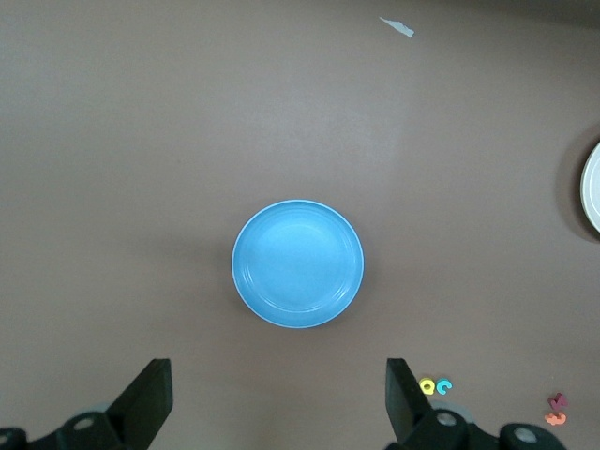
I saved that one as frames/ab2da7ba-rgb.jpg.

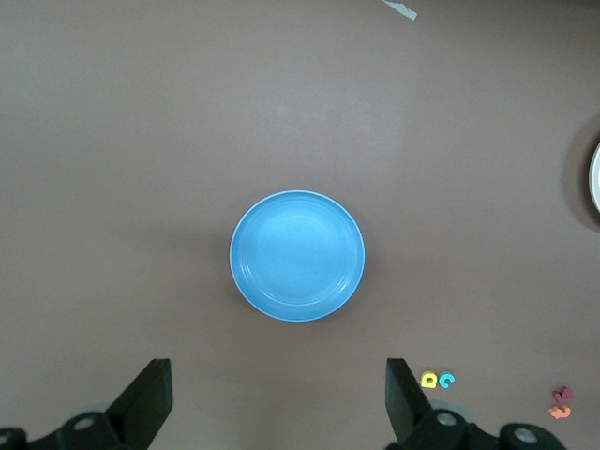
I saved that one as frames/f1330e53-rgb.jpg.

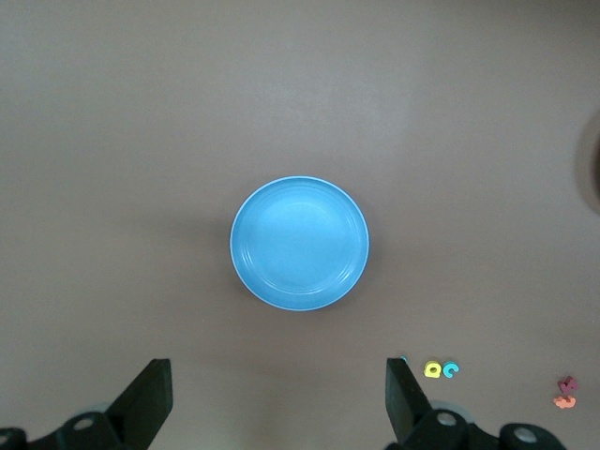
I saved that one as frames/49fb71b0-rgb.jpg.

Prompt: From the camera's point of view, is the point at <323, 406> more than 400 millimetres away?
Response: Yep

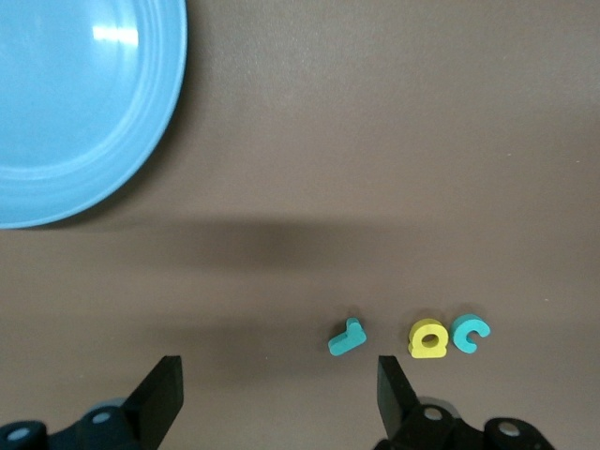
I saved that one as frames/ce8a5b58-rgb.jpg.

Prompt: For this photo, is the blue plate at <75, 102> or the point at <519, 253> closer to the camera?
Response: That would be the blue plate at <75, 102>.

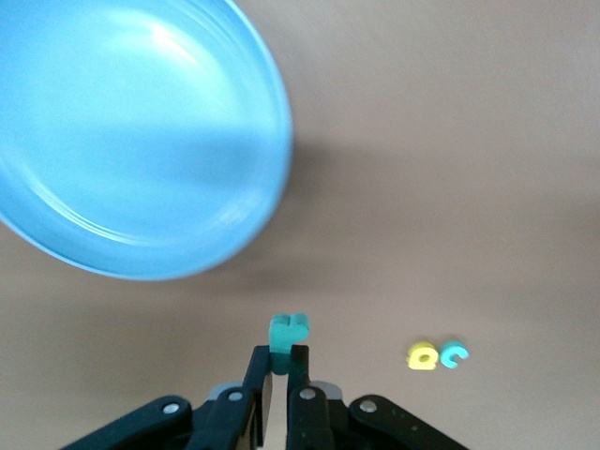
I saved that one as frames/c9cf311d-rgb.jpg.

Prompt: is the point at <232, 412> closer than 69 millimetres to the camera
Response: Nope

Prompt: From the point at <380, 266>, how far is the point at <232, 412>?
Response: Straight line: 205 millimetres.

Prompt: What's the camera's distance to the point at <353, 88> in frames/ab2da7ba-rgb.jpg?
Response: About 536 millimetres from the camera.

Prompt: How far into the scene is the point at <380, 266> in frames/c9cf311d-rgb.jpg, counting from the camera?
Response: About 294 millimetres from the camera.

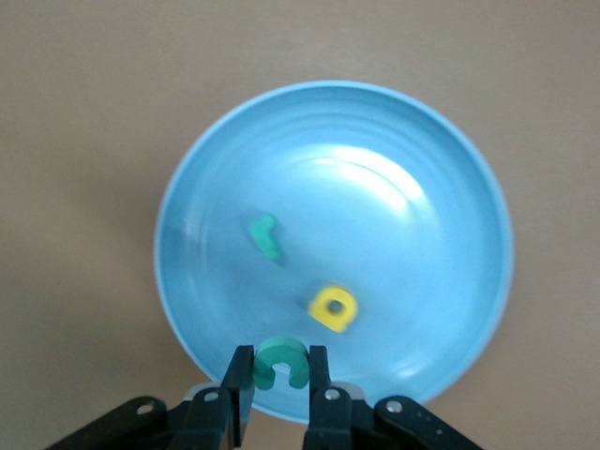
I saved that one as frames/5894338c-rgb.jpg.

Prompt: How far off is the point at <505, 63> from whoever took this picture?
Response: Its depth is about 206 millimetres.

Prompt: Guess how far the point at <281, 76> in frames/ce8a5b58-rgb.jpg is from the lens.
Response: 198 millimetres or so.

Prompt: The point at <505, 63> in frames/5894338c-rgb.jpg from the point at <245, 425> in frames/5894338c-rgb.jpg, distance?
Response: It's about 229 millimetres.

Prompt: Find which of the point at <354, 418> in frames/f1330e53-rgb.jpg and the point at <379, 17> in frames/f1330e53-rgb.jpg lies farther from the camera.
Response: the point at <354, 418> in frames/f1330e53-rgb.jpg

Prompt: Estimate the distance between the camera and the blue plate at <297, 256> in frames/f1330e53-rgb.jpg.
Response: The camera is 552 millimetres from the blue plate at <297, 256> in frames/f1330e53-rgb.jpg.

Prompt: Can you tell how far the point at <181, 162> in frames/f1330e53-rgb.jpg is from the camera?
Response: About 534 millimetres.

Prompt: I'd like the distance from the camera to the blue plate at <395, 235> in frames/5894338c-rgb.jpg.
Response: It's 218 millimetres away.

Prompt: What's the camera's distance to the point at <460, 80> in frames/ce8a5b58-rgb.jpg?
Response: Approximately 206 millimetres.

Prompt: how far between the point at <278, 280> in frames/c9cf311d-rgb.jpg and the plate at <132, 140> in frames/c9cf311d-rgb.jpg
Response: It comes to 146 millimetres.

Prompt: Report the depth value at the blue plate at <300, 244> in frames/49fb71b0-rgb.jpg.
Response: I'd say 538 millimetres.

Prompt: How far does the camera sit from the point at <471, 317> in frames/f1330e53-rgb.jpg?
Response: I'd estimate 575 millimetres.

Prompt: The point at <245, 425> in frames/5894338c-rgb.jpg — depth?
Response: Roughly 138 millimetres.

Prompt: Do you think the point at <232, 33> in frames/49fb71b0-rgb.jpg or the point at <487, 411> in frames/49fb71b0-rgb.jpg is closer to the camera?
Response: I'd say the point at <232, 33> in frames/49fb71b0-rgb.jpg.

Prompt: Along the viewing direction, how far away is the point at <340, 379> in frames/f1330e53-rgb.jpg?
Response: Close to 590 millimetres.

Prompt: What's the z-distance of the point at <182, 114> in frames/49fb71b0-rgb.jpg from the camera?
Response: The camera is 508 millimetres from the point at <182, 114> in frames/49fb71b0-rgb.jpg.

